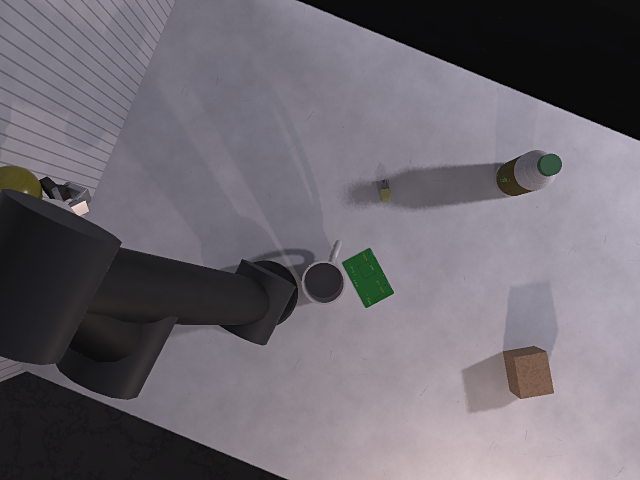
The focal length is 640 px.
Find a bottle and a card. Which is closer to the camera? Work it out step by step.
Bottle: pixel (527, 173), depth ≈ 91.3 cm
Card: pixel (368, 278), depth ≈ 105.3 cm
Depths: 91.3 < 105.3
Answer: bottle
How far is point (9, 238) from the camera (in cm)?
38.7
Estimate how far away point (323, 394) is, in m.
1.050
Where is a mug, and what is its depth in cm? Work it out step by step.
Position in the image: (324, 279)
Opposite edges: (303, 275), (342, 271)
Size in pixels = √((342 - 303)² + (275 - 271)²) = 39 px
Actual size ≈ 6.6 cm
Distance = focal length × actual size / size in pixels = 640 × 6.6 / 39 = 108.3 cm
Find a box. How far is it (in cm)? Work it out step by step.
Position in the image: (528, 372)
Opposite edges: (524, 348), (532, 396)
Size in pixels = √((532 - 524)² + (396 - 348)²) = 49 px
Actual size ≈ 7.5 cm
Distance = focal length × actual size / size in pixels = 640 × 7.5 / 49 = 98.0 cm
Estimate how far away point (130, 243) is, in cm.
105.5
